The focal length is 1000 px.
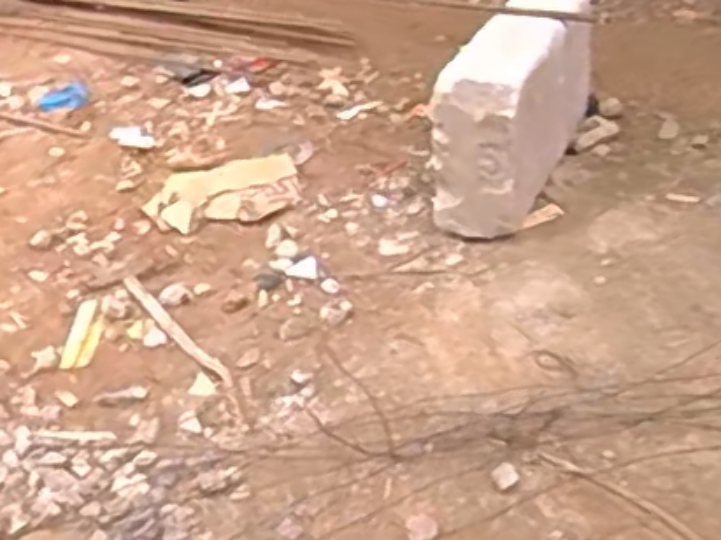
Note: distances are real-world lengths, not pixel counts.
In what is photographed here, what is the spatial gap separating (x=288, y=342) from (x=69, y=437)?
23.8cm

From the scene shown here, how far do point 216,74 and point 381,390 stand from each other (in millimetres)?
801

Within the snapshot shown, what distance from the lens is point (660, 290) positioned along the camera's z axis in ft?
3.388

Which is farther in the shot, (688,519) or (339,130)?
(339,130)

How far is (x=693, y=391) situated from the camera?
2.951ft

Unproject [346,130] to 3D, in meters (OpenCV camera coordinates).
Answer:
(-0.020, -0.196, 1.408)

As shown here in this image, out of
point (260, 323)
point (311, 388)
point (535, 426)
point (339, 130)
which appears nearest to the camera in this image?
point (535, 426)

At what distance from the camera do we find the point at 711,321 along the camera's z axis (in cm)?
99.0

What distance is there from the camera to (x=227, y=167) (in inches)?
51.22

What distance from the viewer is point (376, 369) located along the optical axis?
3.196 ft

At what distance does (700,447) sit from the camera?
2.784 feet

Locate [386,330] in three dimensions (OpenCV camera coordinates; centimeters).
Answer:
(2.7, 6.2, 102.5)

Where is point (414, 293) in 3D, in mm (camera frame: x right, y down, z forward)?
(58, 25, 1077)

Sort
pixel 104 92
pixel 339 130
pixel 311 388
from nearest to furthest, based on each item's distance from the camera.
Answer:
pixel 311 388 < pixel 339 130 < pixel 104 92

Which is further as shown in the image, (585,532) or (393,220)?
(393,220)

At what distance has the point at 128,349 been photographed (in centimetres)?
104.2

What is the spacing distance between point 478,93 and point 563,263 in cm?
20.5

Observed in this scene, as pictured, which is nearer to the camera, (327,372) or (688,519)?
(688,519)

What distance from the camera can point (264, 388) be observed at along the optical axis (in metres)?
0.974

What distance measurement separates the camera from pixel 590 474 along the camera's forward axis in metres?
0.833

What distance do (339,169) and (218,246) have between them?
0.219m

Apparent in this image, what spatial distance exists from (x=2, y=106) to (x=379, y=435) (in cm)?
95.3

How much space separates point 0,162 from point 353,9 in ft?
2.258
